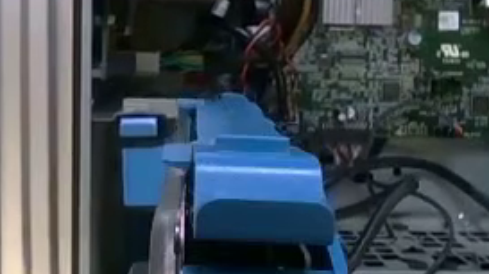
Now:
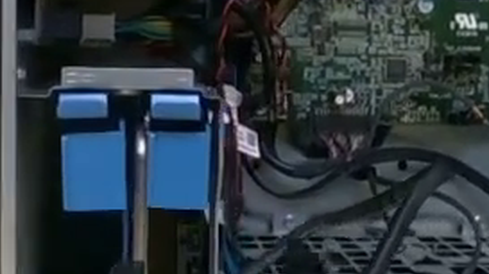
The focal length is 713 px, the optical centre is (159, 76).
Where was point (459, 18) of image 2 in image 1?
[444, 48]
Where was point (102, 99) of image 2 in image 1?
[153, 122]
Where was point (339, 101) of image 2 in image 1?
[342, 117]
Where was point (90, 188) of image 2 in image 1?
[142, 189]
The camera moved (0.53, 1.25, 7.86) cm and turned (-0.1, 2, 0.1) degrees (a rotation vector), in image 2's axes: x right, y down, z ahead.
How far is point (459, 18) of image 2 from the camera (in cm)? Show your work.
Match in image 1: (444, 48)
Lens distortion: small
Corrected for the turn = (444, 48) rotated by (0.1, -2, -0.1) degrees = (415, 47)
Parallax in x = 415 - 459 = -44 px
Pixels from centre = 415 - 159 = 256 px
Depth = (focal length * move right - pixels from centre * move ahead) / parallax = (713 * 0.53 - 256 * 7.86) / (-44) = (377.89 - 2012.16) / (-44) = -1634.27 / (-44) = 37.1 cm
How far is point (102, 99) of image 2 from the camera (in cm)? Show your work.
Match in image 1: (153, 122)
Lens distortion: small
Corrected for the turn = (153, 122) rotated by (0.1, -2, -0.1) degrees = (128, 121)
Parallax in x = 128 - 102 = 26 px
Pixels from centre = 128 - 159 = -31 px
Depth = (focal length * move right - pixels from centre * move ahead) / parallax = (713 * 0.53 - (-31) * 7.86) / 26 = (377.89 - (-243.66)) / 26 = 621.55 / 26 = 23.9 cm
